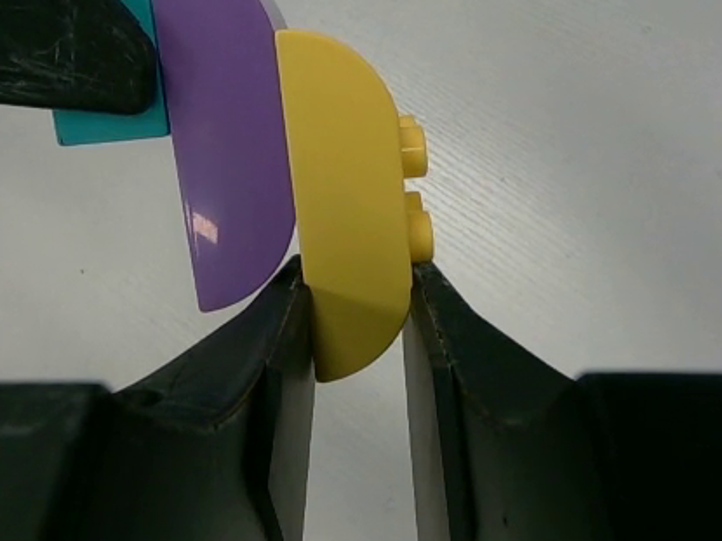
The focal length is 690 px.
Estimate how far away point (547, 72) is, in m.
0.356
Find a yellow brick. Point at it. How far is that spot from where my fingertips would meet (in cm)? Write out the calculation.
Where the fingertips would meet: at (359, 270), depth ~ 14.9 cm
Yellow brick: at (352, 197), depth ~ 11.9 cm
Forward = object depth - fingertip depth = 11.9 - 14.9 = -3.0 cm
Right of the fingertips ~ -0.1 cm
Down from the fingertips ~ -1.7 cm
Total distance = sqrt(forward**2 + right**2 + down**2) = sqrt((-3.0)**2 + (-0.1)**2 + (-1.7)**2) = 3.4 cm
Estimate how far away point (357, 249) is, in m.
0.121
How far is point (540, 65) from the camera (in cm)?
35.8
